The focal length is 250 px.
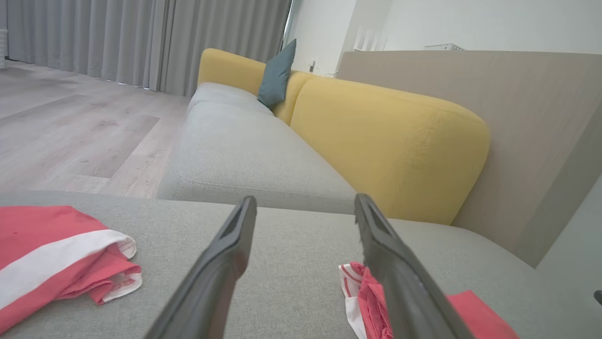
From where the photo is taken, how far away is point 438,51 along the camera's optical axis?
107.1 cm

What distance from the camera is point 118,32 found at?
9.698ft

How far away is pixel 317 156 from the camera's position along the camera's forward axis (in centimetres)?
103.3

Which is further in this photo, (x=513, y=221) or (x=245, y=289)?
(x=513, y=221)

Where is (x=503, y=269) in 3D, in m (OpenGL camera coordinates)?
(0.421, -0.206, -0.495)

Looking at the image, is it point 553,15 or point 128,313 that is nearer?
point 128,313

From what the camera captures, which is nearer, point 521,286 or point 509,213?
point 521,286

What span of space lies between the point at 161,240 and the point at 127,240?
4.8cm

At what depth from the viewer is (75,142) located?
1321 mm

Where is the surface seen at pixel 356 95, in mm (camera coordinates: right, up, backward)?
(226, 297, -1028)

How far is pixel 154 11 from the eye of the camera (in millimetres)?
2982

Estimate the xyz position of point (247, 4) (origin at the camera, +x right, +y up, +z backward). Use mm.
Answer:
(-679, 2105, -3266)

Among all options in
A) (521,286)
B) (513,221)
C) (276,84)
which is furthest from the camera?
(276,84)

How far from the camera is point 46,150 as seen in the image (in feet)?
3.824

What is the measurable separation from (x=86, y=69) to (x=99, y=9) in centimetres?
69.9

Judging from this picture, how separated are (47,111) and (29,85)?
2.596ft

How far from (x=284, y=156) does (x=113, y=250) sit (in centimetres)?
59.6

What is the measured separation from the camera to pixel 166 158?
144.8 cm

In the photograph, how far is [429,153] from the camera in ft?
2.274

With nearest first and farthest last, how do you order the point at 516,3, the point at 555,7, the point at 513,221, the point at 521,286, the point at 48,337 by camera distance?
the point at 48,337 < the point at 521,286 < the point at 513,221 < the point at 555,7 < the point at 516,3

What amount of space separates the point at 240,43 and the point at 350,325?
3.738m

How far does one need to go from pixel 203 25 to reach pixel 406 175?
11.283 feet

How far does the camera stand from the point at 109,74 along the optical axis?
120.25 inches
